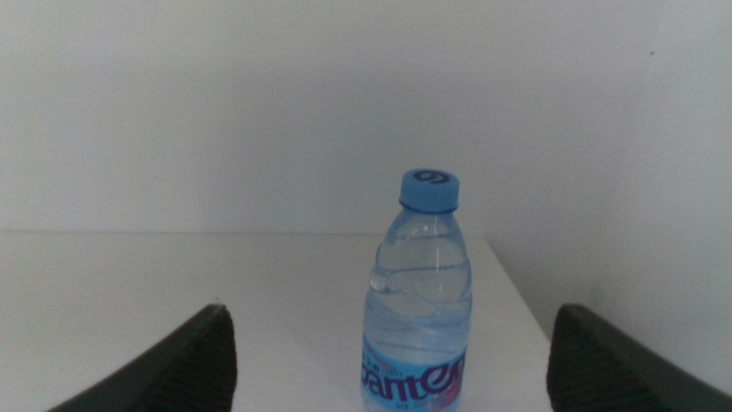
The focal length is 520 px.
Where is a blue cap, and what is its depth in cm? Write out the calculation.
Pixel: (430, 187)
Opposite edges: (402, 188), (457, 194)
Size in pixels = √((457 − 402)² + (194 − 188)²) = 55 px
Real size ≈ 3.1 cm
Depth = focal length × real size / size in pixels = 520 × 3.1 / 55 = 29.3 cm
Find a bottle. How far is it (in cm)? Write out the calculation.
Pixel: (418, 307)
Opposite edges: (370, 289), (471, 294)
Size in pixels = √((471 − 370)² + (294 − 289)²) = 101 px
Real size ≈ 6.2 cm
Depth = focal length × real size / size in pixels = 520 × 6.2 / 101 = 31.9 cm
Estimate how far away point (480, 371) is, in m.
0.39
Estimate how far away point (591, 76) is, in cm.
53.1
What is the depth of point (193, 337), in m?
0.10
